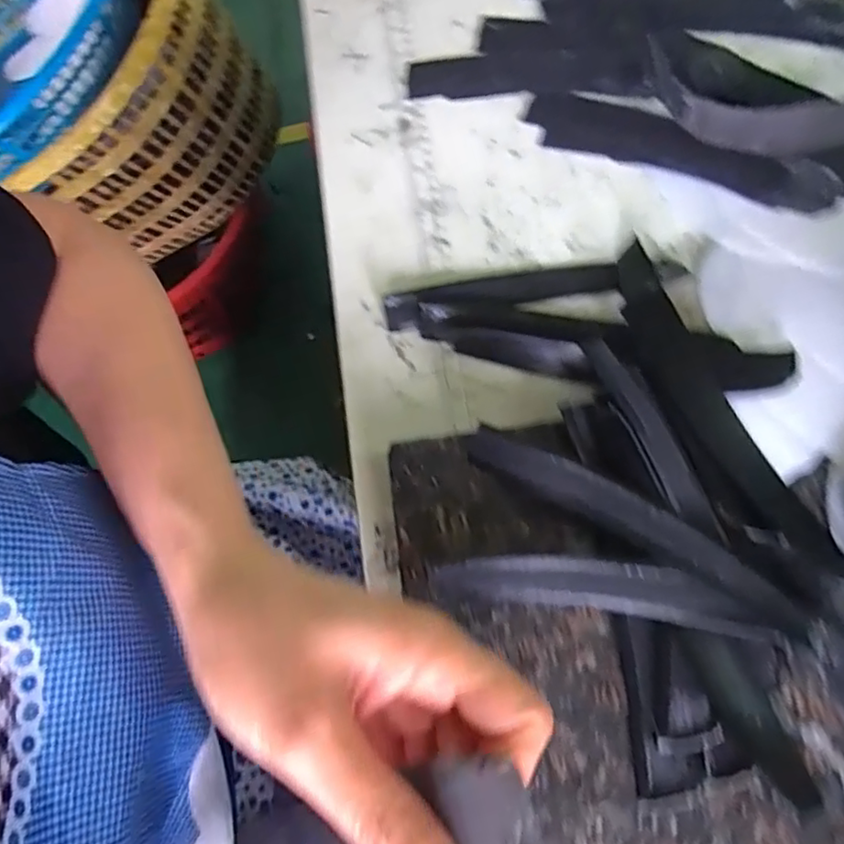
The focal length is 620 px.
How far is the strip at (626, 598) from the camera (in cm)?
26.6
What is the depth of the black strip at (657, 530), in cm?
27.0
